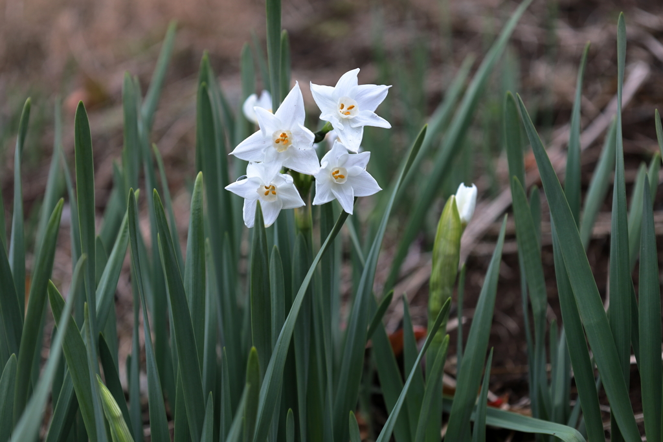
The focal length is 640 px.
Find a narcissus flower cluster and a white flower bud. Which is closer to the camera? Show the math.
Narcissus flower cluster: pixel (300, 153), depth ≈ 24.2 cm
White flower bud: pixel (466, 202), depth ≈ 30.9 cm
Comparison: 24.2 < 30.9
Closer: narcissus flower cluster
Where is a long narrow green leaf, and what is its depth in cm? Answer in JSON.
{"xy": [85, 206], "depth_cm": 25.4}
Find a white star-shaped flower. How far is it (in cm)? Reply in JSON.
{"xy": [281, 137], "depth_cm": 24.3}
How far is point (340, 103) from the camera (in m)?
0.251
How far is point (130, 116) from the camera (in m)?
0.338
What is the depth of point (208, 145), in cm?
33.0
